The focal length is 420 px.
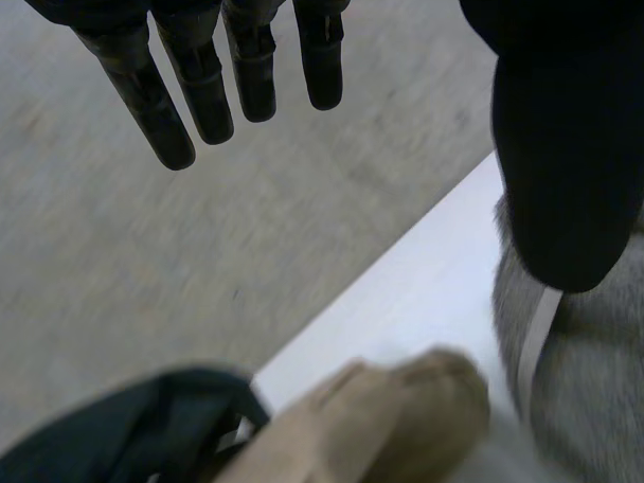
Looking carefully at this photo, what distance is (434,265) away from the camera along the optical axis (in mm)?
449

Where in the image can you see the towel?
(614,387)

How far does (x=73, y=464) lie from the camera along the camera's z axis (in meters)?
0.196

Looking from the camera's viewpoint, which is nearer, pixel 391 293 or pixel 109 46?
pixel 109 46

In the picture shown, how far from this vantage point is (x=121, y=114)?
499 mm

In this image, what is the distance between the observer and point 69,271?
0.491 meters

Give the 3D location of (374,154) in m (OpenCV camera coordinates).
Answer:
(0.075, -0.125, 0.592)

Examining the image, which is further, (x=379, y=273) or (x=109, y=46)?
(x=379, y=273)

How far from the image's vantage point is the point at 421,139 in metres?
0.611

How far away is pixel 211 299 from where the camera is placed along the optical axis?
538 mm

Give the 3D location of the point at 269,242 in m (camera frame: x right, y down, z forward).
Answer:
(-0.070, 0.001, 0.556)

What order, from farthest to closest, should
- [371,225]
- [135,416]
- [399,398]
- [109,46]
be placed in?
[371,225] > [135,416] > [399,398] > [109,46]

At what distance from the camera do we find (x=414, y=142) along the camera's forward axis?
23.95 inches

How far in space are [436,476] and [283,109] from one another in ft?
1.519

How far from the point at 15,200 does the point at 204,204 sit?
207 millimetres

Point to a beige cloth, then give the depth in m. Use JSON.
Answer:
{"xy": [392, 409], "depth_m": 0.191}

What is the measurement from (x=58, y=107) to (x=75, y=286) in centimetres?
20.9

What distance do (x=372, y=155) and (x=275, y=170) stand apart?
14.0 centimetres

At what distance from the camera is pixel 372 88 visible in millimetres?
587
